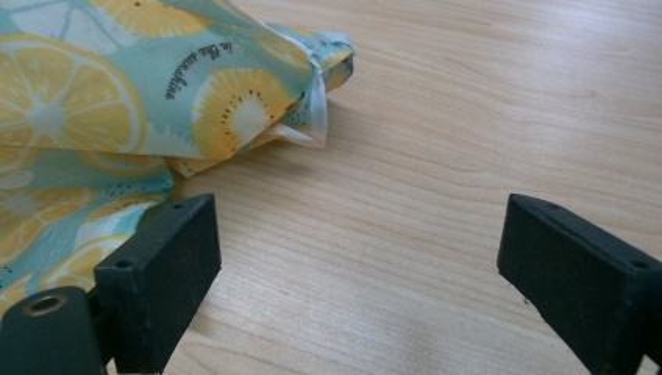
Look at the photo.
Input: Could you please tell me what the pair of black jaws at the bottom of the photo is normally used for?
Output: They are normally used for grasping and holding objects.
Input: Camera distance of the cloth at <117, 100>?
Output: 0.131 m
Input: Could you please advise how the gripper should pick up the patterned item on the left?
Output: Please pinch a loose fold gently and lift it slowly, so that the thin material doesn't snag or tear.
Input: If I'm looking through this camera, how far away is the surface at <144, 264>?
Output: 0.062 m
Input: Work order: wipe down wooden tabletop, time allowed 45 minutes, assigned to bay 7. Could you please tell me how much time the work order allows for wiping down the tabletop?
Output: The work order allows 45 minutes for wiping down the tabletop.
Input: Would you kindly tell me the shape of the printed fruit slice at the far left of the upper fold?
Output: Round, like a wheel
